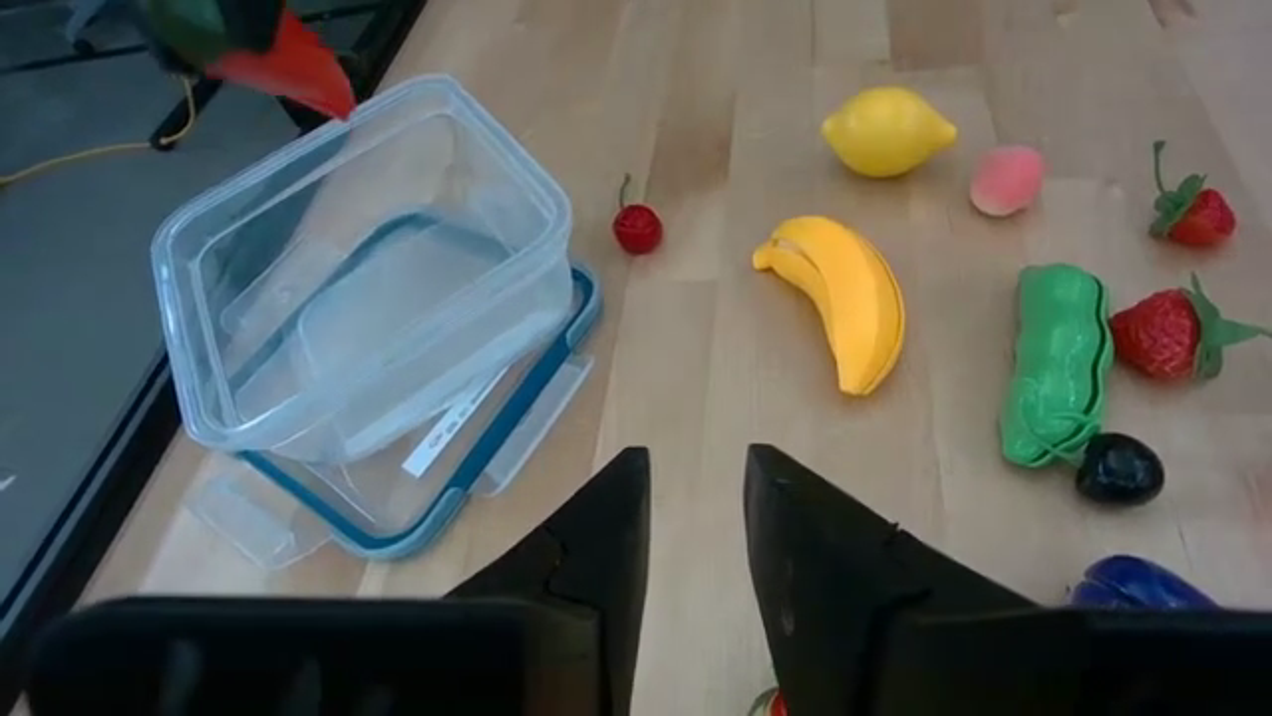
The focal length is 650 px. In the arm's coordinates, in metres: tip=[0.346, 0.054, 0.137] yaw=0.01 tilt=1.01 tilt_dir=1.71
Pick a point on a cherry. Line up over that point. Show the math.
Cherry: at (636, 229)
Going straight down, the gripper lands at: (762, 666)
Error right in the image: about -0.038 m
Error up in the image: about 0.207 m
Image right, in the arm's axes = (cos(yaw), sin(yaw)) = (cos(0.01), sin(0.01)) = (1.000, 0.010)
Image up, in the arm's axes = (-sin(yaw), cos(yaw)) = (-0.010, 1.000)
Move = error right * image right + error up * image up = -0.038 * (1.000, 0.010) + 0.207 * (-0.010, 1.000) = (-0.040, 0.207) m
New position = tip + move = (0.346, 0.054) + (-0.040, 0.207) = (0.306, 0.261) m
Distance to move = sqrt((-0.040)^2 + 0.207^2) = 0.211 m
Lined up before the move (within 0.02 m)? 0.211 >= 0.02, so no
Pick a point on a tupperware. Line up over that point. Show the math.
Tupperware: at (380, 299)
Going straight down, the gripper lands at: (762, 666)
Error right in the image: about -0.186 m
Error up in the image: about 0.195 m
Image right, in the arm's axes = (cos(yaw), sin(yaw)) = (cos(0.01), sin(0.01)) = (1.000, 0.010)
Image up, in the arm's axes = (-sin(yaw), cos(yaw)) = (-0.010, 1.000)
Move = error right * image right + error up * image up = -0.186 * (1.000, 0.010) + 0.195 * (-0.010, 1.000) = (-0.188, 0.193) m
New position = tip + move = (0.346, 0.054) + (-0.188, 0.193) = (0.158, 0.247) m
Distance to move = sqrt((-0.188)^2 + 0.193^2) = 0.269 m
Lined up before the move (within 0.02 m)? 0.269 >= 0.02, so no
